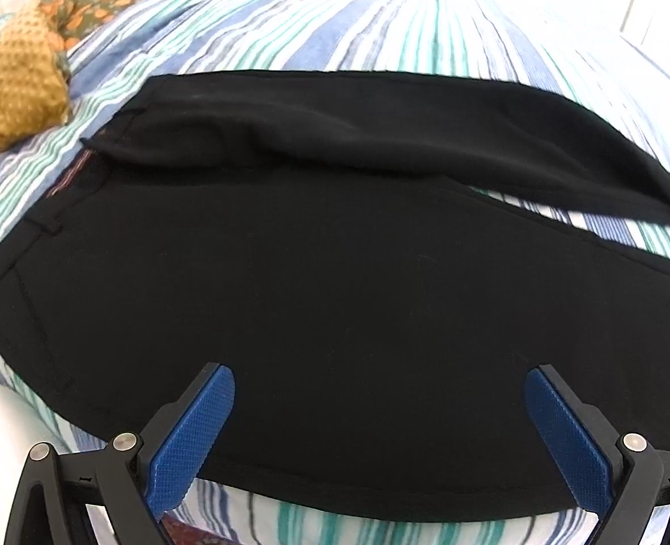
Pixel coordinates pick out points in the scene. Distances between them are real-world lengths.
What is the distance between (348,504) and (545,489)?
86 millimetres

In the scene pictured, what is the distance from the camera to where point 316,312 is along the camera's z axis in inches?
6.93

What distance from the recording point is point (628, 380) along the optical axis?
13.8 cm

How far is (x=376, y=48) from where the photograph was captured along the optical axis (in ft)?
1.332

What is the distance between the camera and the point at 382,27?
46.6 centimetres

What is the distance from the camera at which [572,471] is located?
6.4cm

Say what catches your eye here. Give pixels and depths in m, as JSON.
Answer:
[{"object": "striped bed", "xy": [382, 19], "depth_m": 0.492}]

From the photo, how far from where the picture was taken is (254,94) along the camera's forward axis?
316mm

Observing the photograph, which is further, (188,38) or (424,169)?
(188,38)

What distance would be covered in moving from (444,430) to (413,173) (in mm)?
182

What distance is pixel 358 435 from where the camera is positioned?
13.7 centimetres

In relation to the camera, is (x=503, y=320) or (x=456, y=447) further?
(x=503, y=320)

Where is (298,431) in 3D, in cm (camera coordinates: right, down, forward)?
(-1.7, 6.7, 13.9)

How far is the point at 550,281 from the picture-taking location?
18.7 cm

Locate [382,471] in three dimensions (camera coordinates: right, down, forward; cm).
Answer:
(1.7, 8.1, 12.7)

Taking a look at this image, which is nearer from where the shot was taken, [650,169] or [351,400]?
[351,400]

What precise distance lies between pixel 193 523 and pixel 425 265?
19.7 centimetres

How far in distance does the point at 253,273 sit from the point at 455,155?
176 millimetres
